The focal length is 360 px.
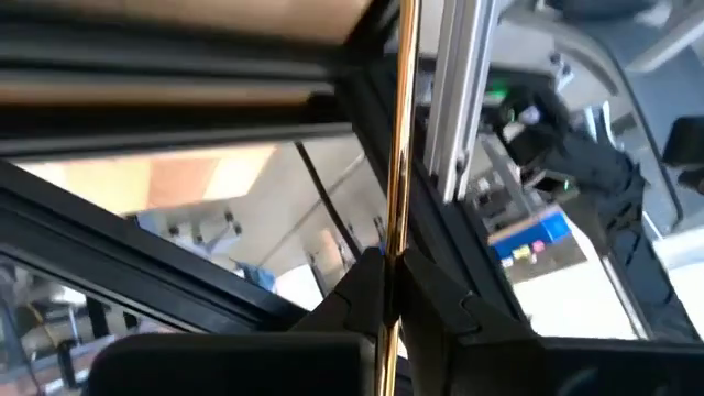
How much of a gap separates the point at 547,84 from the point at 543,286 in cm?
290.9

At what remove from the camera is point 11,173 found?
102 millimetres

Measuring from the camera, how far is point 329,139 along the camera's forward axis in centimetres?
25.4

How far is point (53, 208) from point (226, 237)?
3.048m

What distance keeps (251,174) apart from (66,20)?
0.183m

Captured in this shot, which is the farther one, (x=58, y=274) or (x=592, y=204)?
(x=592, y=204)

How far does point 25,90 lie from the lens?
0.139 m

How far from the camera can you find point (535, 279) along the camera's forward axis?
118.51 inches

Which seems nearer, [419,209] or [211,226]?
[419,209]

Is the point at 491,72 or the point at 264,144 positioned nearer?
the point at 264,144

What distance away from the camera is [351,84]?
21.2cm

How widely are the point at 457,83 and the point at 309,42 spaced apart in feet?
0.275

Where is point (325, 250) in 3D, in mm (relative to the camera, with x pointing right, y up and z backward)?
(-396, -637, -4654)

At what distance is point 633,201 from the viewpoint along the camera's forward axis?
0.331 m

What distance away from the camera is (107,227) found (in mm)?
108

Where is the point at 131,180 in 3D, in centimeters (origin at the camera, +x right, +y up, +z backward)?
(-15.5, 1.4, -24.4)

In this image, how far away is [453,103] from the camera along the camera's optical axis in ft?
0.583
